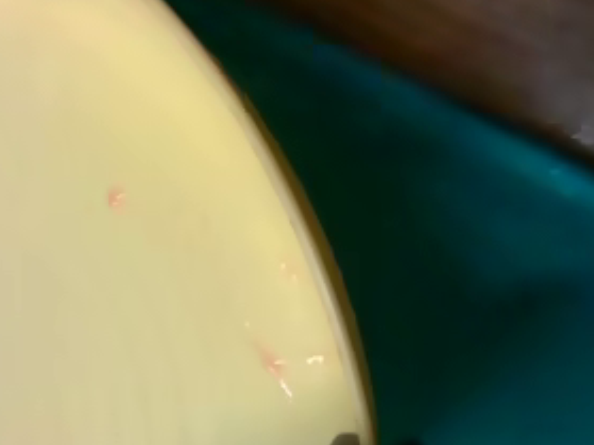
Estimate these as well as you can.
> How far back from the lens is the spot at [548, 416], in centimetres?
13.5cm
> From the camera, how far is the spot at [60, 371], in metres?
0.117m
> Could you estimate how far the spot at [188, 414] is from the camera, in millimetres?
108mm
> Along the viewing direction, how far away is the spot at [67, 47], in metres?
0.107m
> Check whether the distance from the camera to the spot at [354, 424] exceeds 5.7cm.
yes
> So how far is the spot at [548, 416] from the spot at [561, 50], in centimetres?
7.2cm
